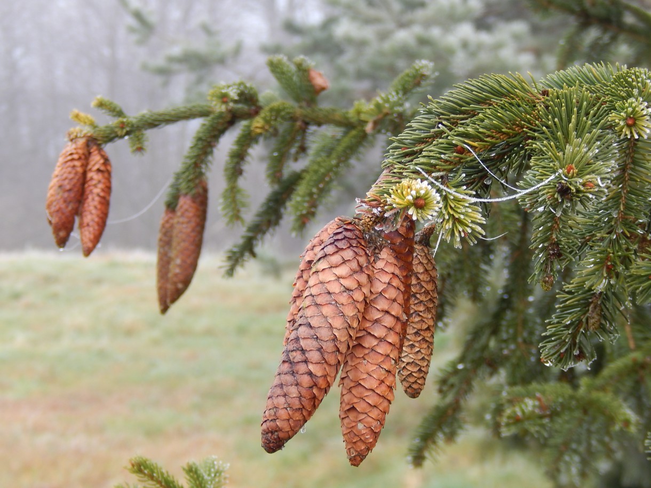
Physically, the brown pine cone near (318, 334) is about 120 mm in length.
